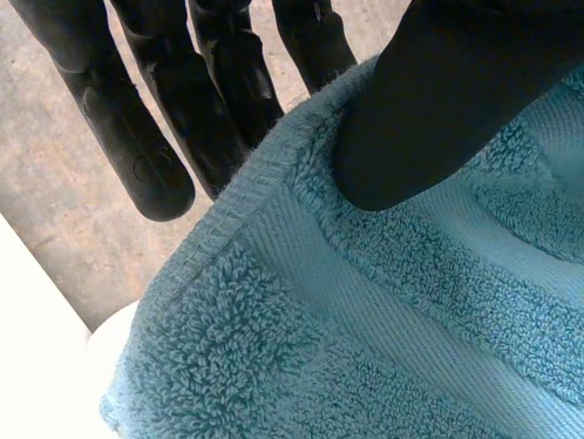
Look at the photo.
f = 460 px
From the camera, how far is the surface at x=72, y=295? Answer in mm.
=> 640 mm
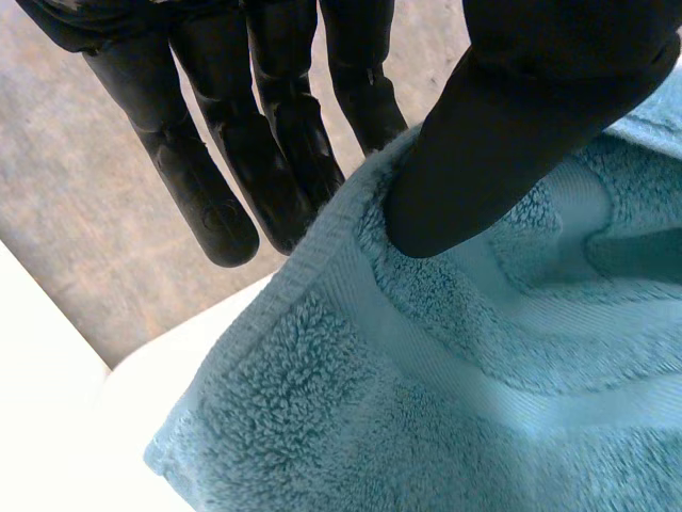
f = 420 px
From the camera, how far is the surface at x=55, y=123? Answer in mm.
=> 550 mm
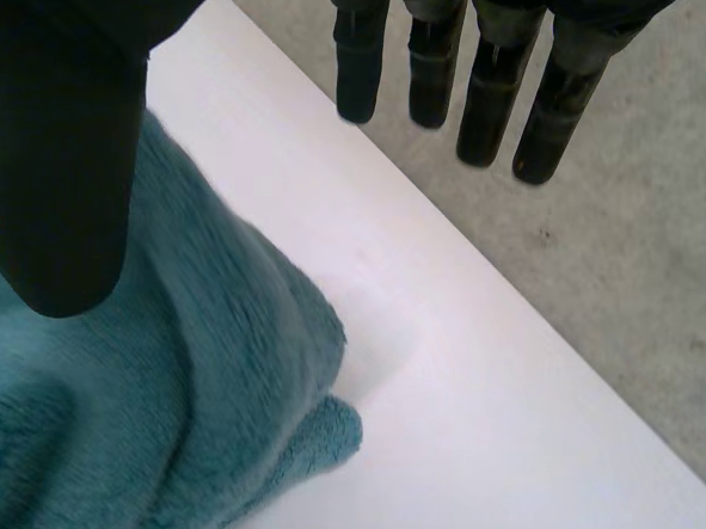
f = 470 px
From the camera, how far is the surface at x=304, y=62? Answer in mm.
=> 726 mm
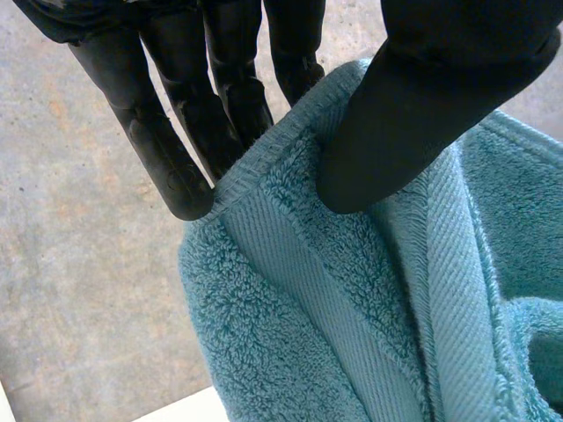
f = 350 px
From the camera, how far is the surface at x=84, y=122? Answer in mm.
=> 629 mm
